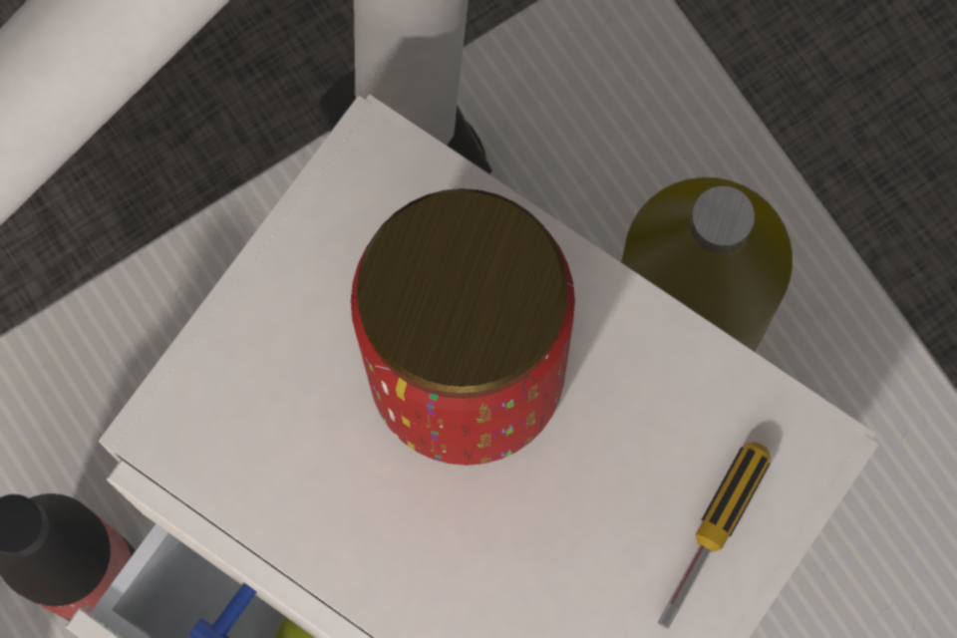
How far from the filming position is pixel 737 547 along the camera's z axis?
3.210ft

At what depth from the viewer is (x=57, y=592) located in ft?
3.908

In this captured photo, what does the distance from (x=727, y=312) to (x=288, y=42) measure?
1.071m

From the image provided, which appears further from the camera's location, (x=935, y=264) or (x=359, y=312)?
(x=935, y=264)

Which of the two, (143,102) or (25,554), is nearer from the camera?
(25,554)

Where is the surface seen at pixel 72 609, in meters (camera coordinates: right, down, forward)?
(-0.230, 0.164, 1.241)

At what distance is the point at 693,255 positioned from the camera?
1.092 metres

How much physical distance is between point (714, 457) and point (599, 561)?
7.0 centimetres

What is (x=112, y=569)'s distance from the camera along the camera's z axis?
1.239 meters

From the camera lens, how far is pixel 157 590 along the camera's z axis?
3.911 ft

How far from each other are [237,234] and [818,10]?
2.958ft

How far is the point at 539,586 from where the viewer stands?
975mm

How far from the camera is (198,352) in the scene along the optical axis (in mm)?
1001

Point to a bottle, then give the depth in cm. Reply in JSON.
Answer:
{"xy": [58, 552], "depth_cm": 116.4}

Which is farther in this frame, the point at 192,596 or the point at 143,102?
the point at 143,102

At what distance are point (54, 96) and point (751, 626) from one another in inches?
14.88

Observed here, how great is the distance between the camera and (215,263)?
1.386 meters

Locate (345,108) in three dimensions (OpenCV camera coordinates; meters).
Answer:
(-0.077, -0.123, 1.279)
